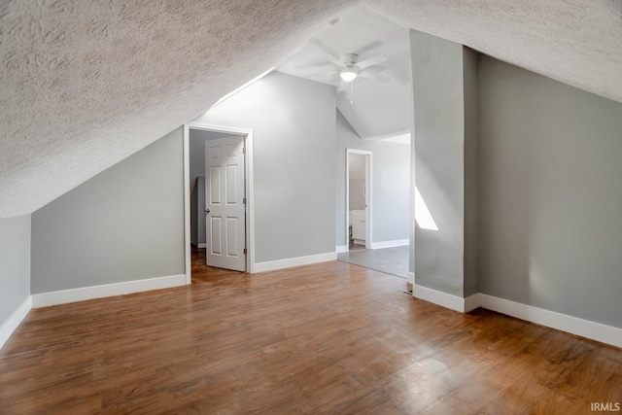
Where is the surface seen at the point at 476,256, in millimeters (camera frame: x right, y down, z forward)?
(1798, 527, 3125)

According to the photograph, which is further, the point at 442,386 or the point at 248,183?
the point at 248,183

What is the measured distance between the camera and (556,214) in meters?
2.60

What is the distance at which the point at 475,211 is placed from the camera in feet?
10.2

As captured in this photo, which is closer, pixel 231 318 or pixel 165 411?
pixel 165 411

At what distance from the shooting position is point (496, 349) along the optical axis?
7.43 feet

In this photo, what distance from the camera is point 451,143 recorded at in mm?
3035

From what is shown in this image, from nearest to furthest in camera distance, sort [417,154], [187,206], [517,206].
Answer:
1. [517,206]
2. [417,154]
3. [187,206]

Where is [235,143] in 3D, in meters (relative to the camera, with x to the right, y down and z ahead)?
(-1.21, -1.03, 4.61)

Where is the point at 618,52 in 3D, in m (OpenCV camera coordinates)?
(1.33, -0.67, 1.25)

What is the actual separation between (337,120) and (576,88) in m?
4.33

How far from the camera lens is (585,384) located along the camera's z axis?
183 centimetres

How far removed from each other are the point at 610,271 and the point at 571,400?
126cm

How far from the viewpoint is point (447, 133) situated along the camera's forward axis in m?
3.07

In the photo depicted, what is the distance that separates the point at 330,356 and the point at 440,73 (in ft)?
9.85

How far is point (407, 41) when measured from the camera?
3830 millimetres

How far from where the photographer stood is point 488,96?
3.04m

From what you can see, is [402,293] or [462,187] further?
[402,293]

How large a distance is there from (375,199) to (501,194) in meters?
3.99

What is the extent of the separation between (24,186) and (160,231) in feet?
6.86

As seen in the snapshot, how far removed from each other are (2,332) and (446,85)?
4.64 m

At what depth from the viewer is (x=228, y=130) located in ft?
14.2

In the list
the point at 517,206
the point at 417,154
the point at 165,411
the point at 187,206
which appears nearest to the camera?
the point at 165,411
